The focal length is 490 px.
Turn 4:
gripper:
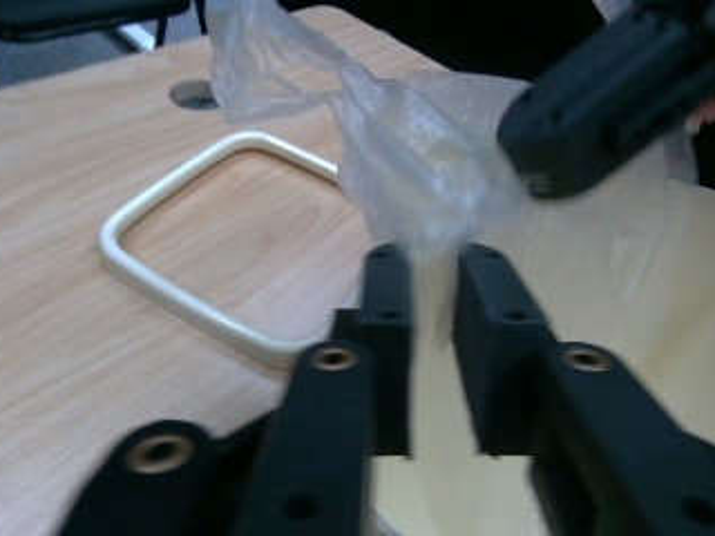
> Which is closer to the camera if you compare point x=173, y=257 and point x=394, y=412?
Point x=394, y=412
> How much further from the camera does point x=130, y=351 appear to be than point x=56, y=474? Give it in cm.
4.3 centimeters
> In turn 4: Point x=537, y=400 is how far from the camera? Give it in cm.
7.6 centimeters
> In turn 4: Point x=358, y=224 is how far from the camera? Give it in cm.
35.3 centimeters
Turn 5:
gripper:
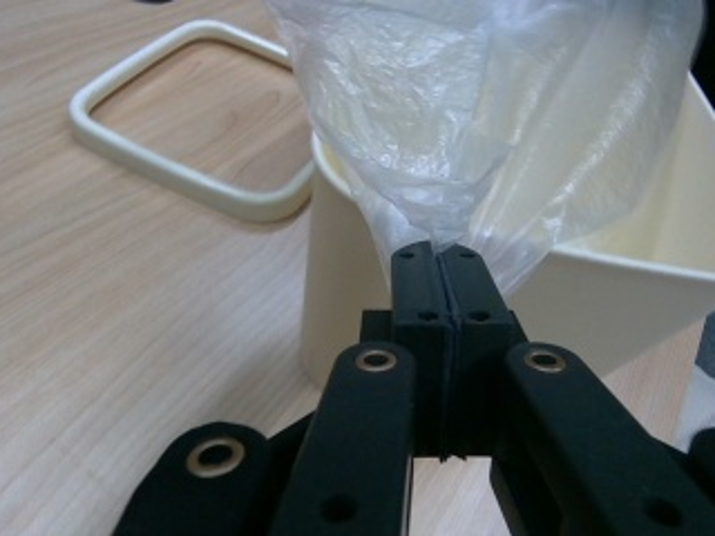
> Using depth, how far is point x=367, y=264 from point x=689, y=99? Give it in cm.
16.9 centimeters
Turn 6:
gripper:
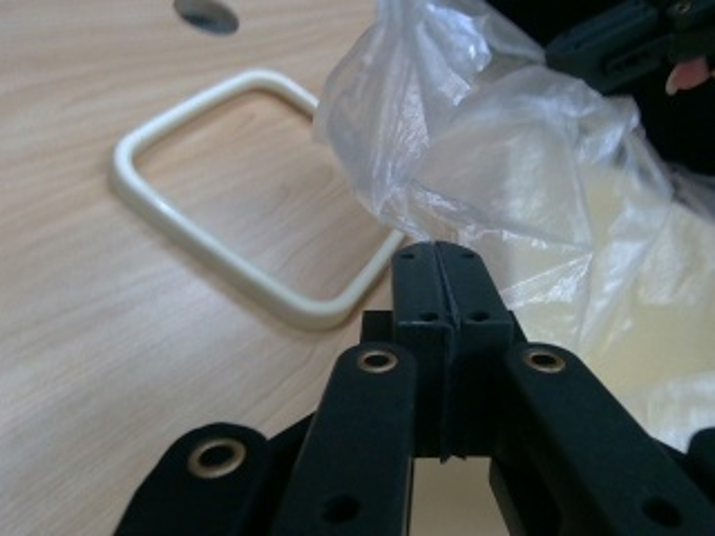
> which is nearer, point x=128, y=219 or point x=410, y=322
Point x=410, y=322
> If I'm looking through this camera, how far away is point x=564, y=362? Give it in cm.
7.3 centimeters
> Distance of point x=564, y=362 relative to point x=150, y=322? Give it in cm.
21.2 centimeters
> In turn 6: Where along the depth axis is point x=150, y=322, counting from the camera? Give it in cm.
23.9 centimeters
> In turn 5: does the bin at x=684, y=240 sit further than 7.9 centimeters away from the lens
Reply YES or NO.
YES
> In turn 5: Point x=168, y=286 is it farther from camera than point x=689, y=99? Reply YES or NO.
YES
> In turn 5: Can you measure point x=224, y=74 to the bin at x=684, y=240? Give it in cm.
33.1 centimeters
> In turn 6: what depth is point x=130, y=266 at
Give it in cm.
25.1 centimeters
